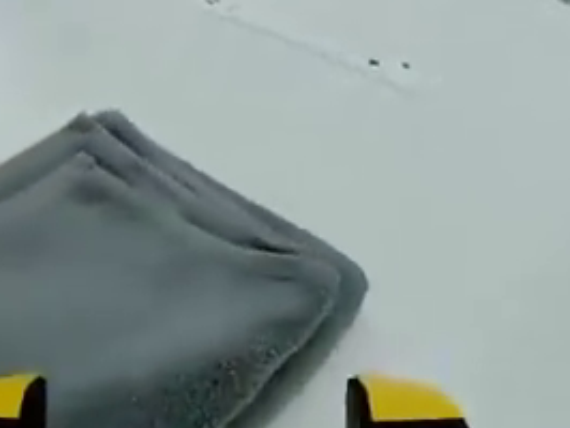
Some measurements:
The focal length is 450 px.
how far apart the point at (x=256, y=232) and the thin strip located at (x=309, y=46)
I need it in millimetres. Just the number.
269
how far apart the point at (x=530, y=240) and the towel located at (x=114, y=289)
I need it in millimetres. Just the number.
261
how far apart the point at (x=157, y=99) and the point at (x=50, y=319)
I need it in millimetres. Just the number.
215
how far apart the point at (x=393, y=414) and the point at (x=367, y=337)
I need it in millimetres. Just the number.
133
